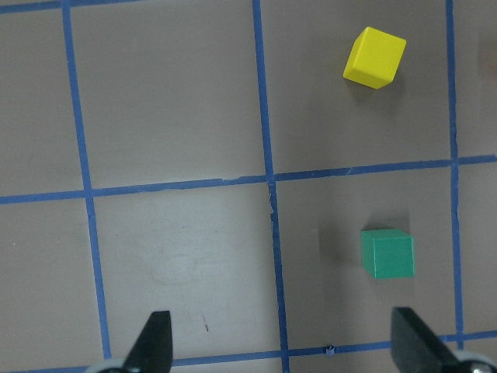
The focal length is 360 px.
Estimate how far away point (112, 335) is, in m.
0.49
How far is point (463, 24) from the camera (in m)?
0.46
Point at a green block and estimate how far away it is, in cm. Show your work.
Pixel: (387, 248)
Opposite edges: (361, 255), (413, 252)
Apparent span = √((413 − 361)² + (255 − 252)²) = 52 px
Physical span ≈ 6.3 cm
Distance from the camera = focal length × physical span / apparent span = 360 × 6.3 / 52 = 43.6 cm
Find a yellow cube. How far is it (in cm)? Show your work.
Pixel: (377, 52)
Opposite edges: (365, 85), (383, 33)
Apparent span = √((383 − 365)² + (85 − 33)²) = 55 px
Physical span ≈ 6.2 cm
Distance from the camera = focal length × physical span / apparent span = 360 × 6.2 / 55 = 40.6 cm
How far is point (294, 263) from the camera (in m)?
0.48
